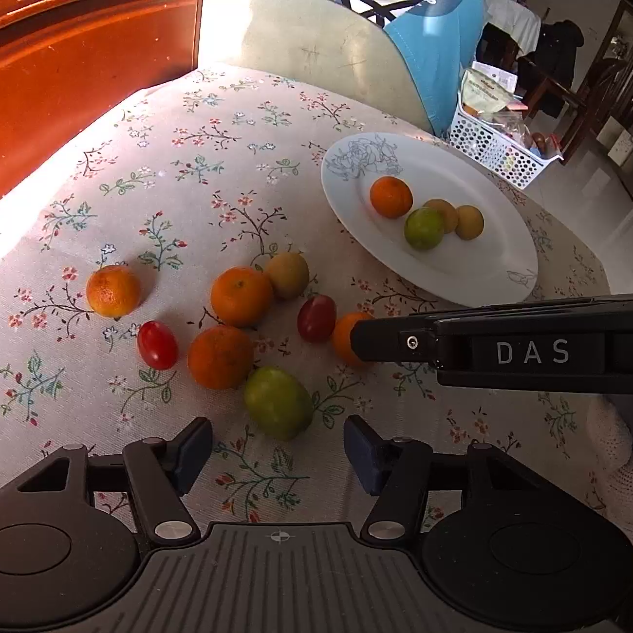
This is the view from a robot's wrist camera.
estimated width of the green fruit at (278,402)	27 millimeters
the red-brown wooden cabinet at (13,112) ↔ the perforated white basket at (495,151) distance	1324 millimeters
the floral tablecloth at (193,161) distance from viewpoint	269 millimeters
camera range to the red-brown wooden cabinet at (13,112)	192 millimeters
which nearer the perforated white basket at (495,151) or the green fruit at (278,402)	the green fruit
